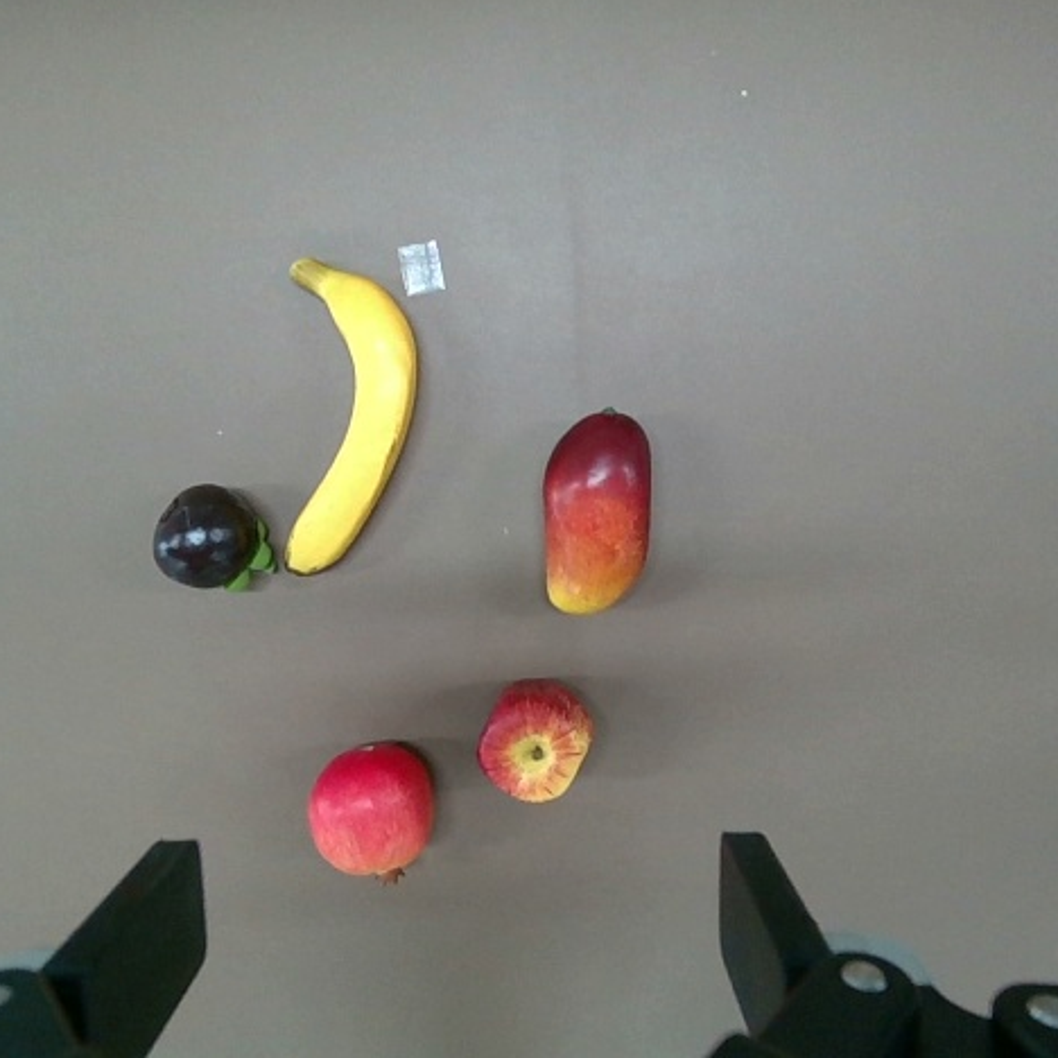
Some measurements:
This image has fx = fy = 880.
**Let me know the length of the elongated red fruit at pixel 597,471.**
~11.6 cm

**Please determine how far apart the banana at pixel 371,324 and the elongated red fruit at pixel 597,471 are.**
~15.8 cm

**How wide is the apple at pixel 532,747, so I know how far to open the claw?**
~5.9 cm

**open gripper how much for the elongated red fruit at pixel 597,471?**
~6.0 cm

